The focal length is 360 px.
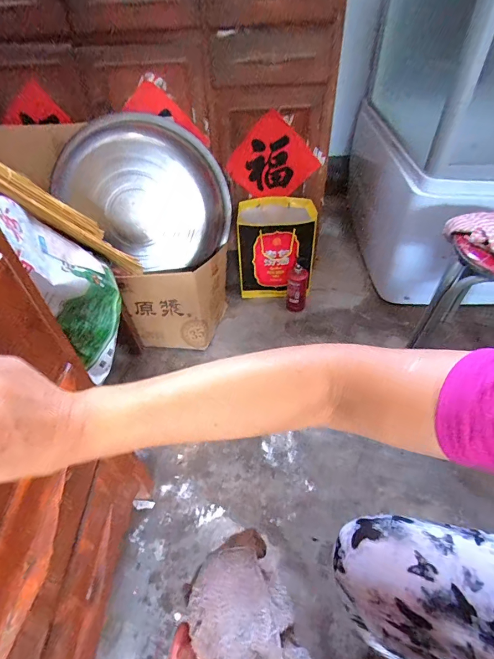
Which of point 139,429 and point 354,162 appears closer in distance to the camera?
point 139,429

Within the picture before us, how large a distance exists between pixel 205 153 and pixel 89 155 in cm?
32.7

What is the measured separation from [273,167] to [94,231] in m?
0.64

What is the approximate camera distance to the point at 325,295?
4.705 ft

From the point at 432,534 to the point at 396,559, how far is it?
59 millimetres

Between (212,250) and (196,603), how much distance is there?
94.1 centimetres

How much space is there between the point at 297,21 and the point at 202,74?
28.4 cm

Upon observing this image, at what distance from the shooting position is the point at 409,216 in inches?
42.87

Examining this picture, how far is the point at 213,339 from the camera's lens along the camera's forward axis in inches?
49.33

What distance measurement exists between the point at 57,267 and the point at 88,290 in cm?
6.4

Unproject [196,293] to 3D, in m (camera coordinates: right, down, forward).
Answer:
(-0.150, -0.107, 1.065)

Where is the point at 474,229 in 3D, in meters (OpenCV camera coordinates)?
(0.502, -0.220, 0.794)

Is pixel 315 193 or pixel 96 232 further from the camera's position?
pixel 315 193

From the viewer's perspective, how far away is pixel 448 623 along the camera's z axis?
0.39 meters

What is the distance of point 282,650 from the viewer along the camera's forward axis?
0.911 ft

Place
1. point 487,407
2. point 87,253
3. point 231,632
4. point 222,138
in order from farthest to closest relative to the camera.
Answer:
point 222,138 > point 87,253 > point 231,632 > point 487,407

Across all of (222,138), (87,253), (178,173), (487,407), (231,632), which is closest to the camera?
(487,407)

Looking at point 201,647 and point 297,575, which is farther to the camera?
point 297,575

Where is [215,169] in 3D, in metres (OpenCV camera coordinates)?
(-0.097, -0.488, 1.098)

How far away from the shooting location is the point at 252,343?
4.145 feet

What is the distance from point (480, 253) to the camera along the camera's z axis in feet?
2.49

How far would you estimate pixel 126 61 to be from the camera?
36.78 inches

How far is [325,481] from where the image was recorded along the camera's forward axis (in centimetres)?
89.4
